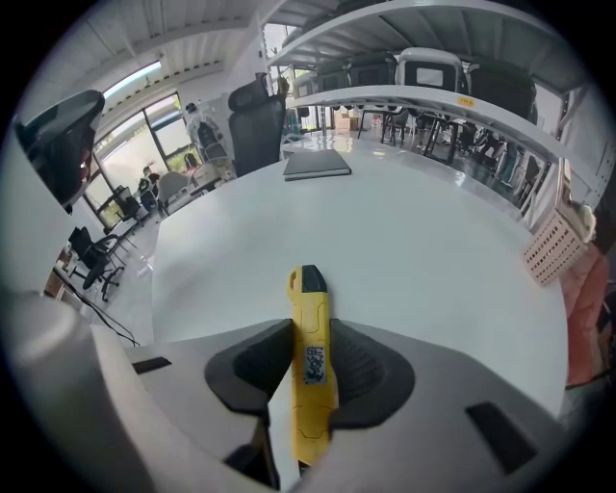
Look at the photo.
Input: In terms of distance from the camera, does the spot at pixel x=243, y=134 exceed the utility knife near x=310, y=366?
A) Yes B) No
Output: A
